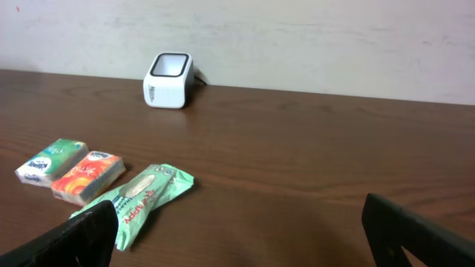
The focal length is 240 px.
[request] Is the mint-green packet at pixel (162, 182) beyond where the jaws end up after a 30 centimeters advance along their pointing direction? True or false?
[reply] False.
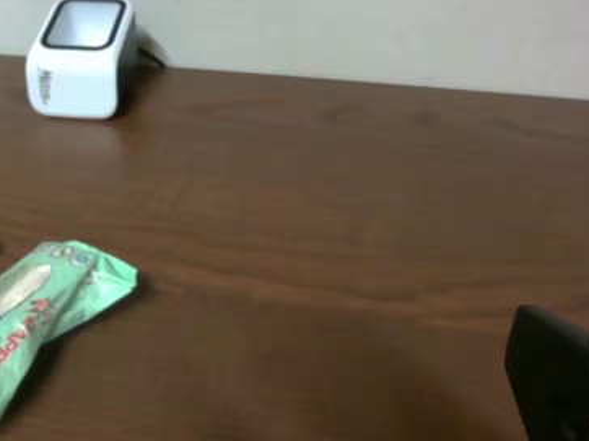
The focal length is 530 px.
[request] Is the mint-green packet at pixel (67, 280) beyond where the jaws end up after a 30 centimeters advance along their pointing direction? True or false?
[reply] False.
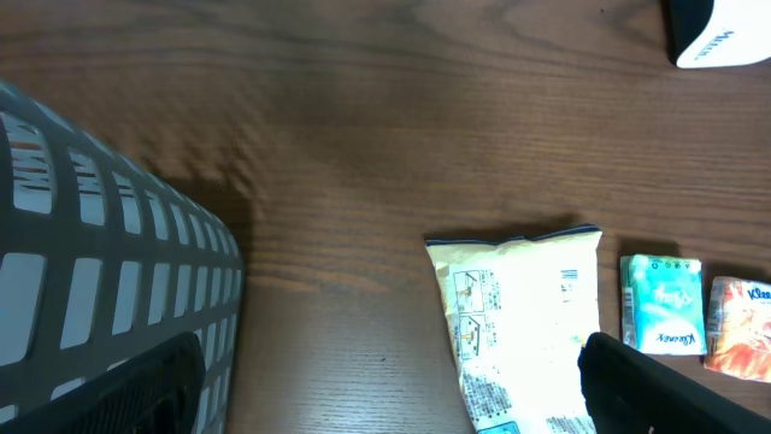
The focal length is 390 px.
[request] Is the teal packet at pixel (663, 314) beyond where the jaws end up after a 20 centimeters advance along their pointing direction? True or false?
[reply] False.
